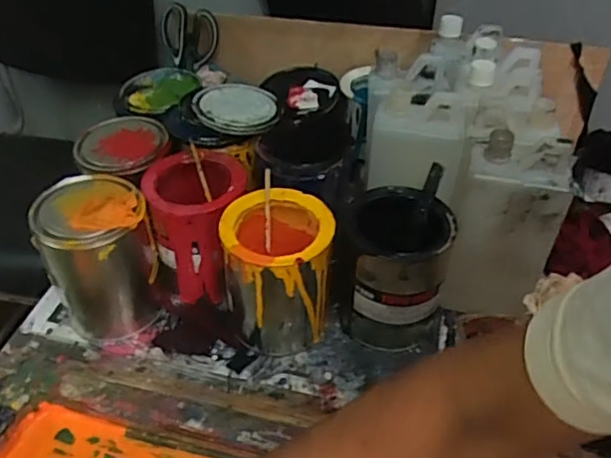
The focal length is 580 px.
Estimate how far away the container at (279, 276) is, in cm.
61.3
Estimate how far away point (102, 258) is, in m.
0.579
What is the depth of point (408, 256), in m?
0.570
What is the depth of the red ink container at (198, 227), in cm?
66.4
